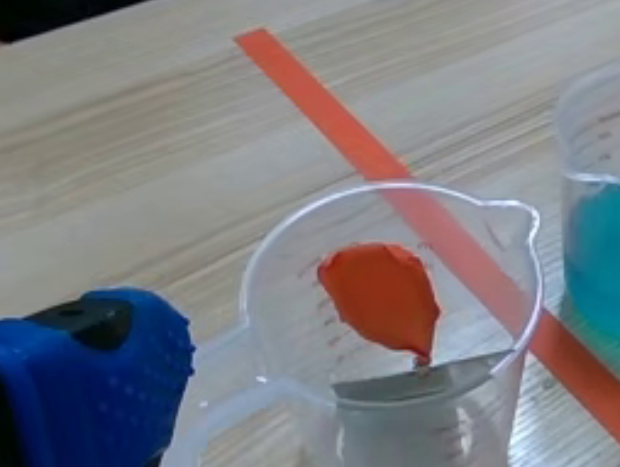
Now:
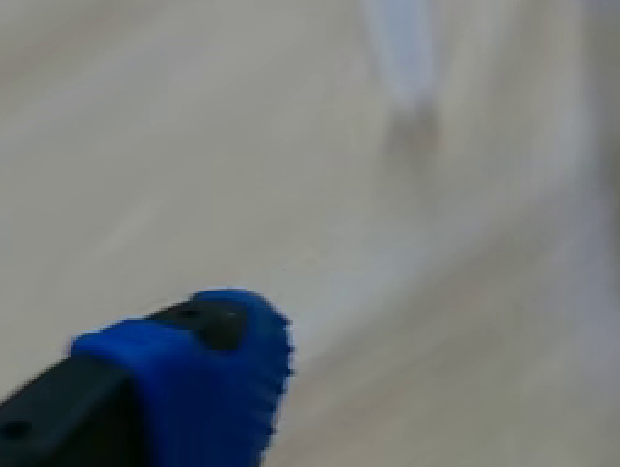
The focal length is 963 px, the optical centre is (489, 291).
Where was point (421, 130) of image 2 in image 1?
out of view
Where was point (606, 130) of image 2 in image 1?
out of view
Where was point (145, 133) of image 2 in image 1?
out of view
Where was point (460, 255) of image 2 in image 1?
out of view
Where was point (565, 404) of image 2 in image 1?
out of view
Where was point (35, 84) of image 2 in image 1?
out of view
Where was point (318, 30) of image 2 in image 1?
out of view
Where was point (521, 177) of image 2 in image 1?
out of view
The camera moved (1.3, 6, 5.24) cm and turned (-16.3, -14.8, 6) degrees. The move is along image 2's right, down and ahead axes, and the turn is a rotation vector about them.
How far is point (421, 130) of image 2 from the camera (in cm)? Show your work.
Match in image 1: out of view, so can't triangulate
Depth by eye ≈ 29.3 cm
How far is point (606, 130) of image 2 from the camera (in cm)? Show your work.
Match in image 1: out of view, so can't triangulate
Depth by eye ≈ 27.6 cm
